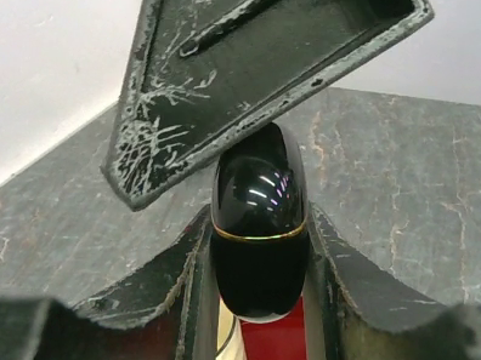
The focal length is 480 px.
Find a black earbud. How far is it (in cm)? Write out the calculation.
Position in the image: (260, 247)
Endpoints: (213, 223), (305, 223)
Span in pixels = 305 - 213 = 92 px
Real span ≈ 2.3 cm
Depth = focal length · real span / span in pixels = 480 · 2.3 / 92 = 12.0 cm
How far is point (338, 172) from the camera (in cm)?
62.3
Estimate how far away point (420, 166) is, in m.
0.614
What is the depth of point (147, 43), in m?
0.103
